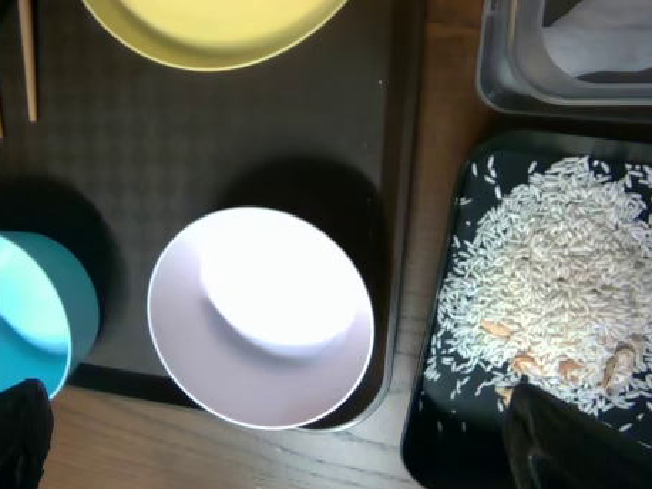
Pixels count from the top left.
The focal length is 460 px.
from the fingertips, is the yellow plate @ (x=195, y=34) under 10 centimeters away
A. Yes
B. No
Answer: B
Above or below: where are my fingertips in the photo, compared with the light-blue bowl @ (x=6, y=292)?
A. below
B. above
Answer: A
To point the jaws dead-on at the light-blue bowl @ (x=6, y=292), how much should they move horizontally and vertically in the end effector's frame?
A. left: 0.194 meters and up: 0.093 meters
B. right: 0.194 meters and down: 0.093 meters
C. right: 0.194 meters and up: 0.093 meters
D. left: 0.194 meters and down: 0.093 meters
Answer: D
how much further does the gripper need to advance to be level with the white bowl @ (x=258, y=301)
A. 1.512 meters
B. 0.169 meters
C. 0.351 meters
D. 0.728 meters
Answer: B
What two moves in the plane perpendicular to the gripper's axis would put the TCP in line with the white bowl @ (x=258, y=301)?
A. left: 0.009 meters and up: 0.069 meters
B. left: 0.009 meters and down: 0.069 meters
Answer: B
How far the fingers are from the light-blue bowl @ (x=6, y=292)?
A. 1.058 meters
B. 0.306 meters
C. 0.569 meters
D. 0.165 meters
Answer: B
